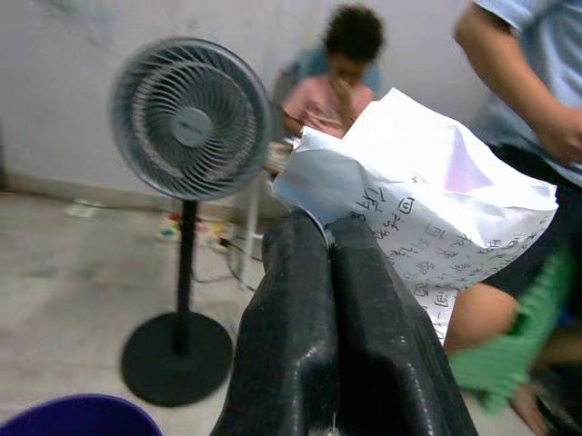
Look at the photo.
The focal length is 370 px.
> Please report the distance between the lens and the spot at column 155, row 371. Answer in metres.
I'd estimate 0.908 m.
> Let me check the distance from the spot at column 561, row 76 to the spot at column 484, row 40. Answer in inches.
About 6.6 in apart.
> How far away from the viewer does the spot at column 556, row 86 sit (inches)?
About 27.9 in from the camera.
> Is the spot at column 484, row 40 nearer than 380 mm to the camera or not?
no
